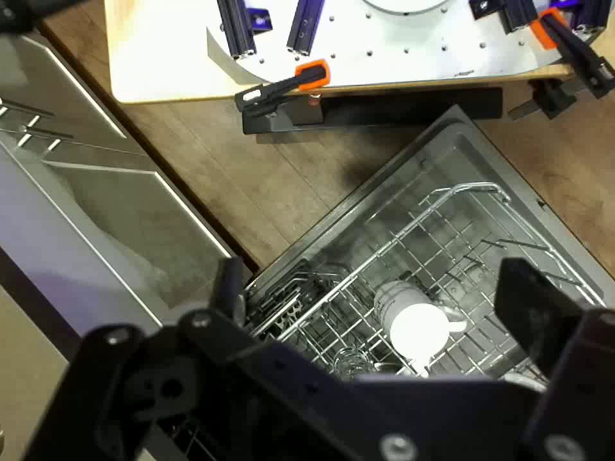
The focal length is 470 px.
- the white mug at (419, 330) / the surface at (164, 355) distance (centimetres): 58.5
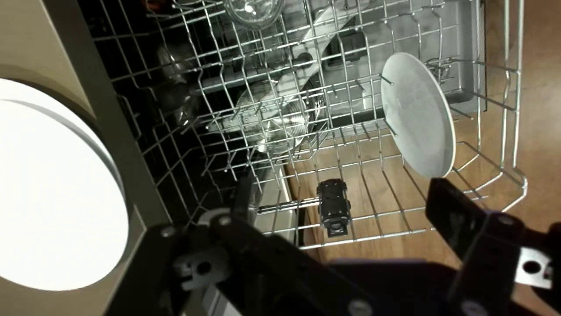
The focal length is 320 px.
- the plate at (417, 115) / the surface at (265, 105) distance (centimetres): 27.5
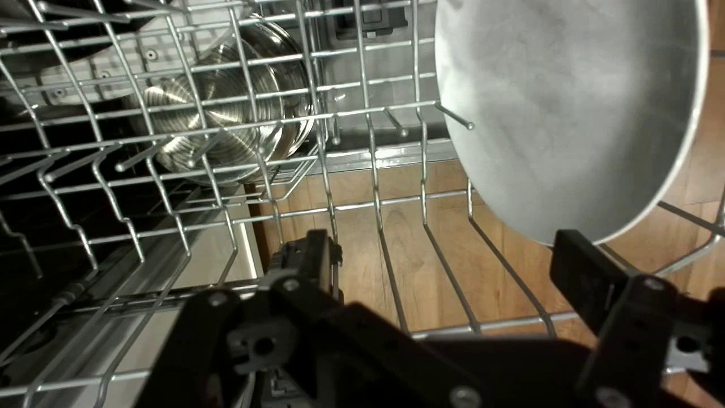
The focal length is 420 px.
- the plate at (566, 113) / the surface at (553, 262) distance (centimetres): 9.5
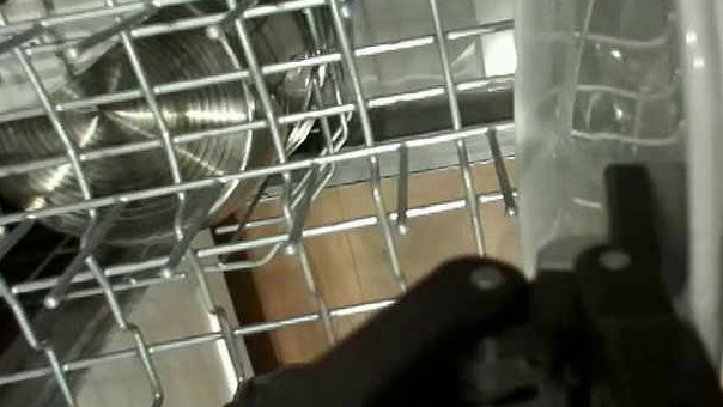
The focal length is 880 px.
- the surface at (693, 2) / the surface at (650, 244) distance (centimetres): 3.9
